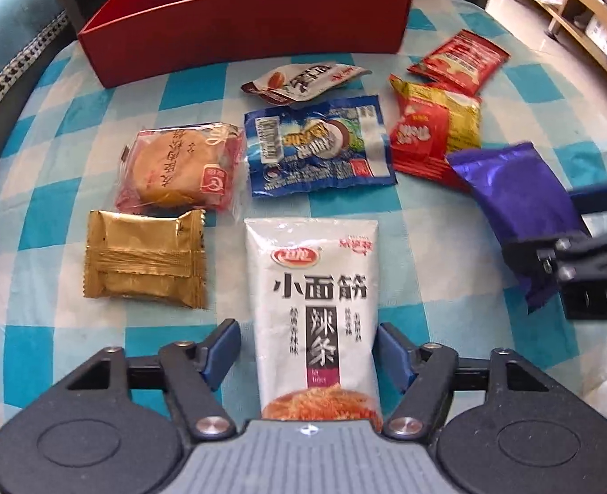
Which of the two, the spot at pixel x=420, y=196 or the spot at pixel x=169, y=328, is further from the camera? Answer in a sentence.
Between the spot at pixel x=420, y=196 and the spot at pixel x=169, y=328, the object deeper in the scene is the spot at pixel x=420, y=196.
The spot at pixel x=427, y=61 or the spot at pixel x=138, y=181, which one's closer? Answer in a sentence.
Comparing the spot at pixel x=138, y=181 and the spot at pixel x=427, y=61, the smaller distance from the camera belongs to the spot at pixel x=138, y=181.
Is the spot at pixel x=354, y=234 nearer the camera than the spot at pixel x=296, y=128 is?
yes
